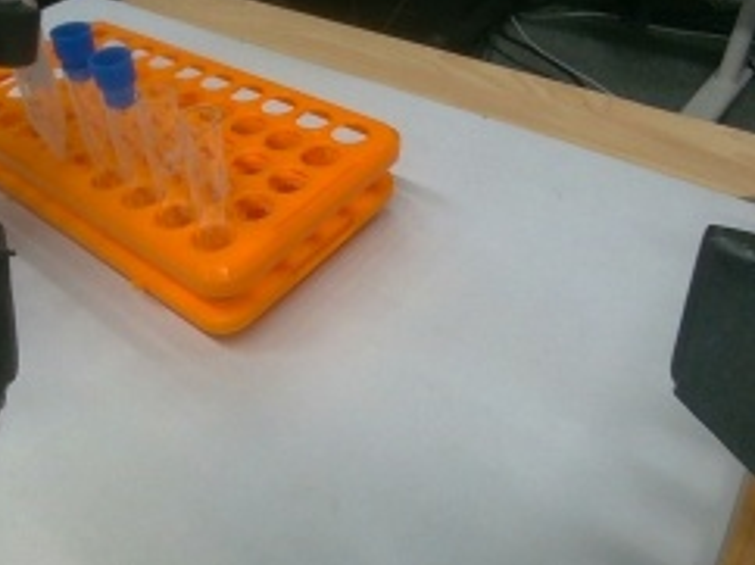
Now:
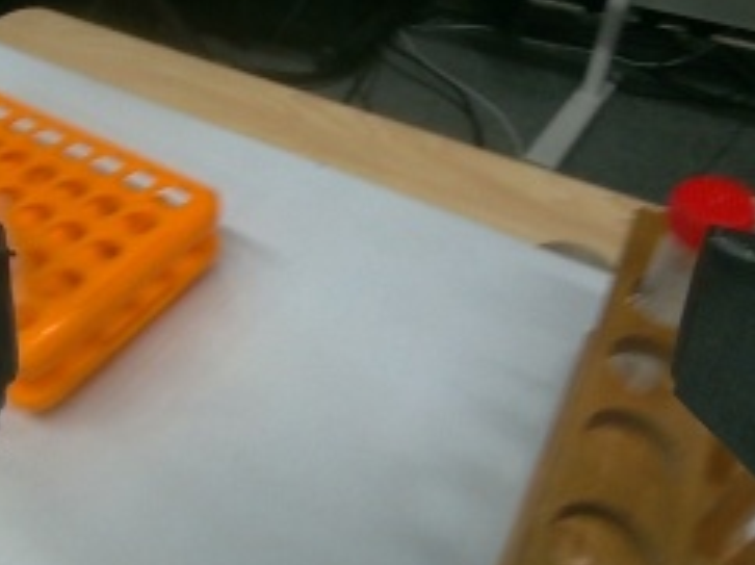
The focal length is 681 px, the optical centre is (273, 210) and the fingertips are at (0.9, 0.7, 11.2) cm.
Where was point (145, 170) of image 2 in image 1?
[318, 109]
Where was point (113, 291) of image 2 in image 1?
[297, 223]
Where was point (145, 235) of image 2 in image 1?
[324, 170]
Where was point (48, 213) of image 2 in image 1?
[226, 148]
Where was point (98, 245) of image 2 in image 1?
[278, 179]
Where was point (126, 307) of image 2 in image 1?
[309, 239]
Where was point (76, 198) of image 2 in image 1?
[252, 134]
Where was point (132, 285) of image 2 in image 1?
[314, 218]
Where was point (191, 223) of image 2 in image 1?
[370, 160]
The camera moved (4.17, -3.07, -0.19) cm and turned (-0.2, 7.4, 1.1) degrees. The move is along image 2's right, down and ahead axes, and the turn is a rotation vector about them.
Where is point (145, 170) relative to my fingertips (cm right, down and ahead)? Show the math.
Match in image 1: (318, 109)
Lens distortion: small
Without the rotation = (318, 109) rotated by (0.2, -7.4, -1.1) degrees = (228, 107)
Parallax in x = 228 - 145 = 83 px
Pixels from centre = 228 - 273 = -45 px
Depth = (focal length · move right - pixels from centre · move ahead) / parallax = (681 · 4.17 - (-45) · (-0.19)) / 83 = (2839.77 - 8.55) / 83 = 2831.22 / 83 = 34.1 cm
Right of the camera = (x - centre x) · depth / focal length = (145 - 273) · 34.1 / 681 = -6.4 cm
Down from the camera = (y - centre y) · depth / focal length = (170 - 210) · 34.1 / 681 = -2.0 cm
Offset = (right, down, depth) - fingertips = (-6.4, -2.0, 34.1) - (0.9, 0.7, 11.2) = (-7.3, -2.7, 22.9) cm
Between the fingers? no
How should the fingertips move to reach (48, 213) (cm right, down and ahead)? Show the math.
Match in image 1: (226, 148)
Lens distortion: small
Without the rotation = (226, 148) rotated by (0.2, -7.4, -1.1) degrees = (135, 146)
Parallax in x = 135 - 48 = 87 px
Pixels from centre = 135 - 273 = -138 px
Depth = (focal length · move right - pixels from centre · move ahead) / parallax = (681 · 4.17 - (-138) · (-0.19)) / 87 = (2839.77 - 26.22) / 87 = 2813.55 / 87 = 32.3 cm
Right of the camera = (x - centre x) · depth / focal length = (48 - 273) · 32.3 / 681 = -10.7 cm
Down from the camera = (y - centre y) · depth / focal length = (213 - 210) · 32.3 / 681 = 0.1 cm
Offset = (right, down, depth) - fingertips = (-10.7, 0.1, 32.3) - (0.9, 0.7, 11.2) = (-11.6, -0.6, 21.1) cm
Between the fingers? no
